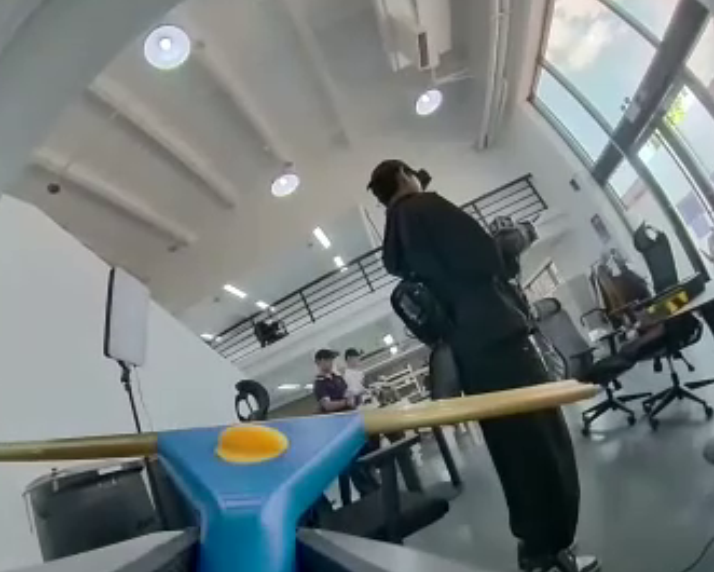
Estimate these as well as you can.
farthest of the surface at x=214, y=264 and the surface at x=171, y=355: the surface at x=214, y=264
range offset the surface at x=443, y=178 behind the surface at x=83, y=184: 2.17 m
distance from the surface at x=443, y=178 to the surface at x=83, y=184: 6.50 m
